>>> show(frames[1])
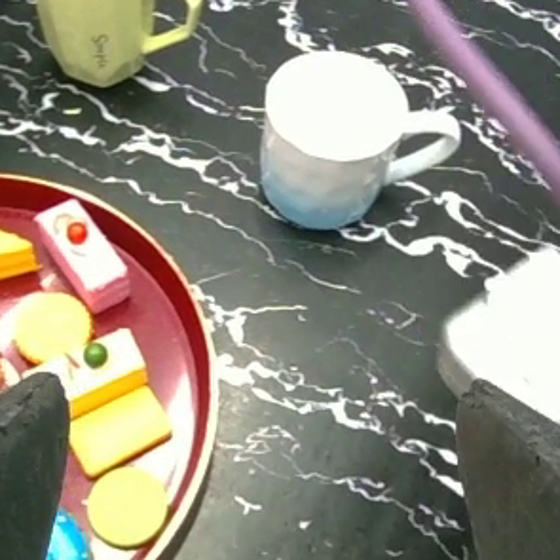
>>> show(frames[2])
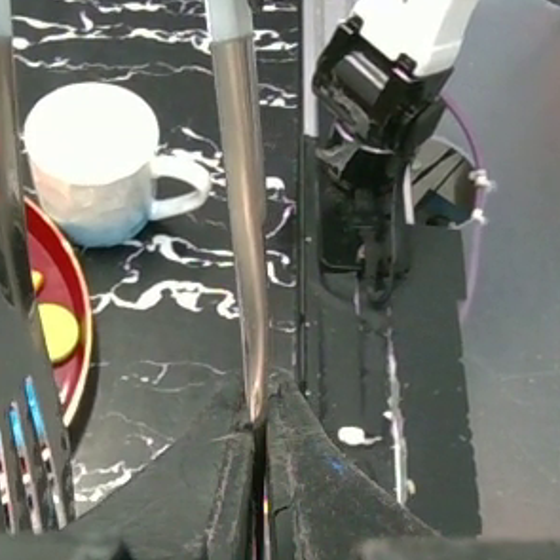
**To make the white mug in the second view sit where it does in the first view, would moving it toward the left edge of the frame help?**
no

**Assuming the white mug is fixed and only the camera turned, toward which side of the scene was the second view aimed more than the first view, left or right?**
right

